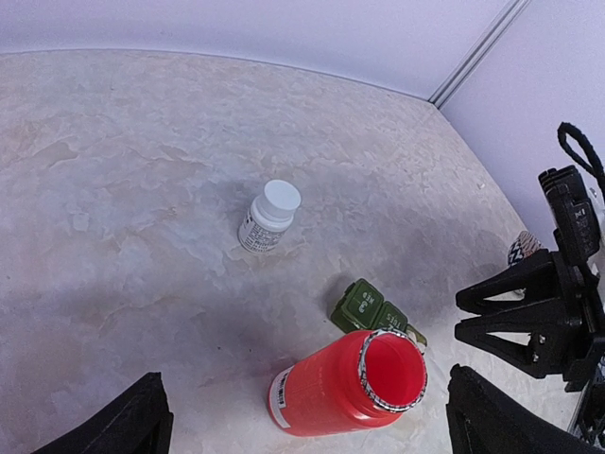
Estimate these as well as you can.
- With y measured upward from the image's bottom edge, which of the red pill bottle at (355, 385) or the small white bottle at (269, 217) comes first when sorting by y descending?
A. the small white bottle
B. the red pill bottle
- A
- Suppose we store range-from-camera for the small white bottle at (269, 217) and the red pill bottle at (355, 385). Which gets the maximum of the two ranges, the small white bottle at (269, 217) or the red pill bottle at (355, 385)?
A. the red pill bottle
B. the small white bottle
- B
